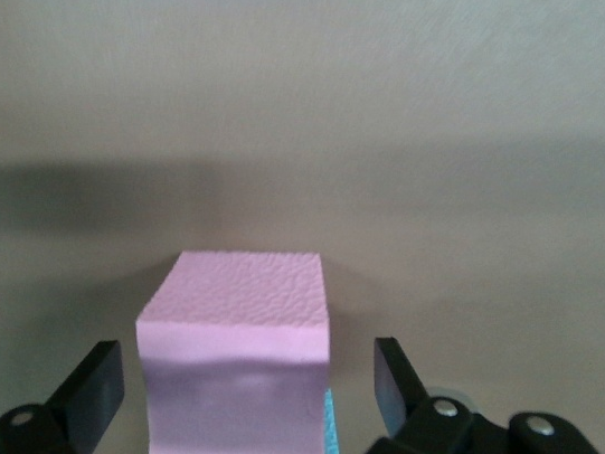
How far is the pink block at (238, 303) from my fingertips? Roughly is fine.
I'd put it at 3 cm.
